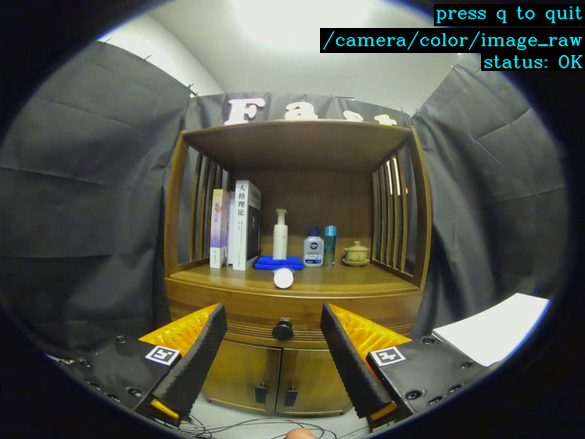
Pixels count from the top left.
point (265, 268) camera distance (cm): 58.1
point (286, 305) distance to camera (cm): 34.8
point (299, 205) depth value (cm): 83.5
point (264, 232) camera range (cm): 80.3
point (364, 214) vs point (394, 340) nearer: point (394, 340)
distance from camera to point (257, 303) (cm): 35.3
